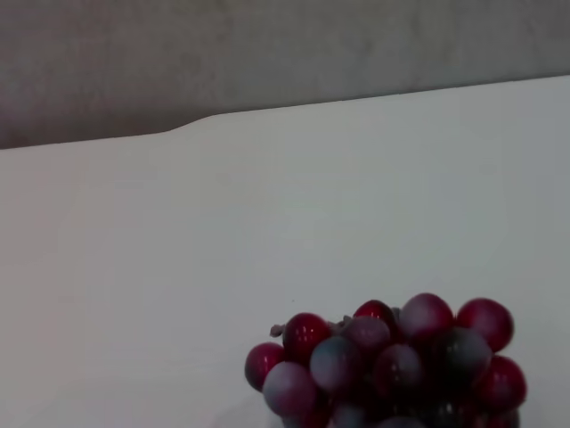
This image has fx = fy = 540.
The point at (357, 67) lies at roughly 44.6 centimetres from the camera.
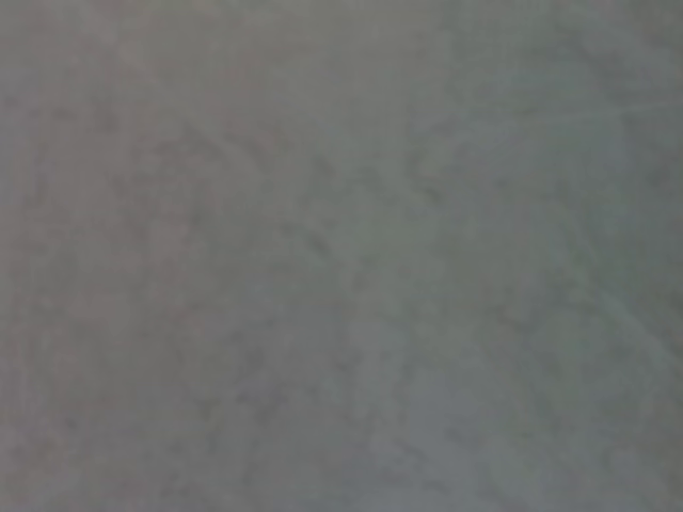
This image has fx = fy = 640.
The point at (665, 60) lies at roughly 44.5 centimetres from the camera.
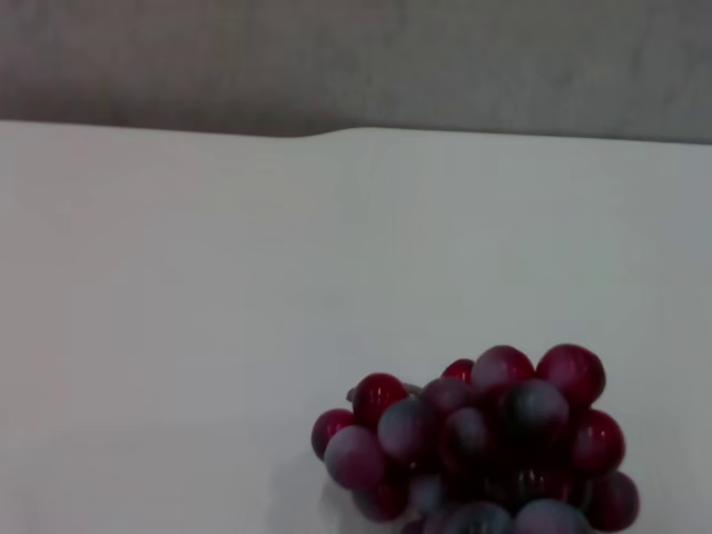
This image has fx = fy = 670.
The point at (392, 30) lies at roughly 43.3 centimetres from the camera.
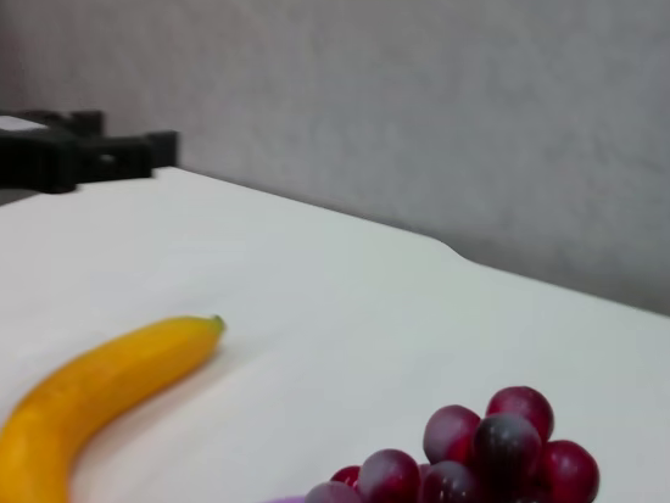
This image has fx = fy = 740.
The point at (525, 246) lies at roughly 61.8 centimetres from the camera.
